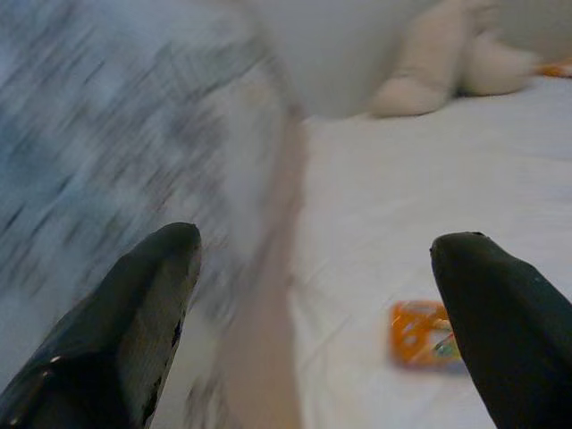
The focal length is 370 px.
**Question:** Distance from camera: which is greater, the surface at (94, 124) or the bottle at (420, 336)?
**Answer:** That's the bottle at (420, 336).

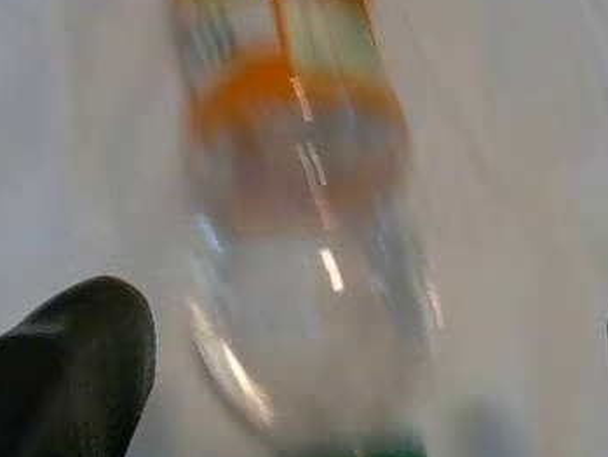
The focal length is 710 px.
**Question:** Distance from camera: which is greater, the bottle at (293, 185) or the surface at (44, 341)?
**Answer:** That's the bottle at (293, 185).

